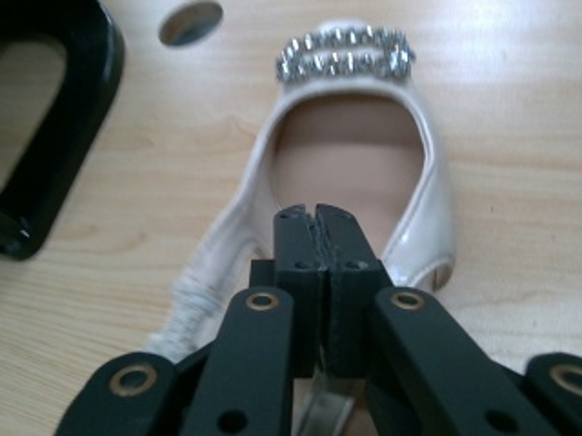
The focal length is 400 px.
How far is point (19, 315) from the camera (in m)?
0.202
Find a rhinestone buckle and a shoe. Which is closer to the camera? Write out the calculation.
Rhinestone buckle: at (366, 49), depth ~ 15.7 cm
Shoe: at (348, 153), depth ~ 18.6 cm
Comparison: 15.7 < 18.6
Answer: rhinestone buckle
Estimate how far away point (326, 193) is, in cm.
18.7
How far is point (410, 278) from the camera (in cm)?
13.5
